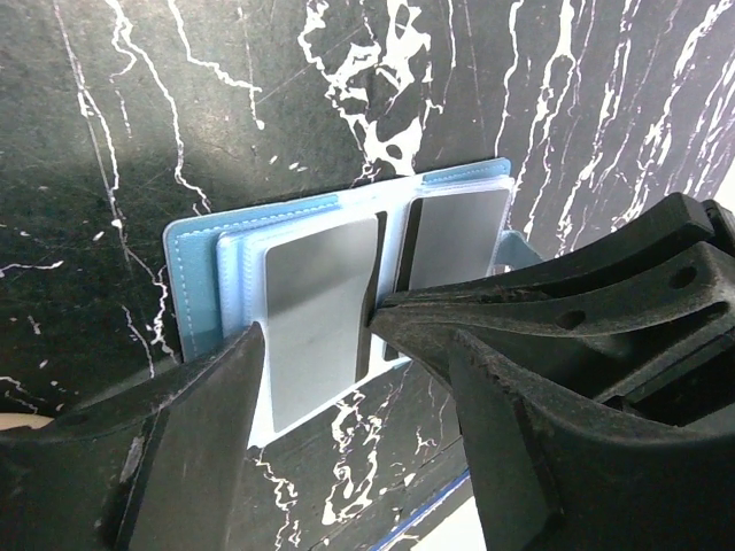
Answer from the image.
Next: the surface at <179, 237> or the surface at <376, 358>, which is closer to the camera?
The surface at <179, 237>.
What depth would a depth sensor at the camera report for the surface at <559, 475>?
65 mm.
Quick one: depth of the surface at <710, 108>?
359 mm.
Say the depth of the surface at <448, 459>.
356 mm.
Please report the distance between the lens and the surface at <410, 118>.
164 mm.
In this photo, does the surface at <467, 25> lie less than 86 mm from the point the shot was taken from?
No.
